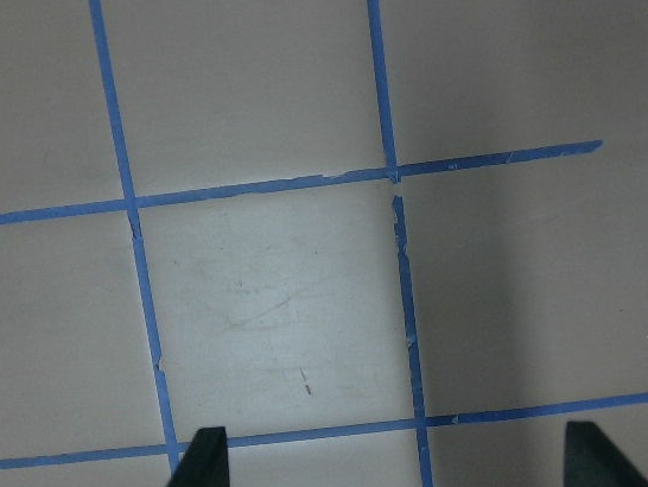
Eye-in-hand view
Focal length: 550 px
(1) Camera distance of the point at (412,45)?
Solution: 475 mm
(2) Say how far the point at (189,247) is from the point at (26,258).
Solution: 153 mm
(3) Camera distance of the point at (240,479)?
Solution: 546 mm
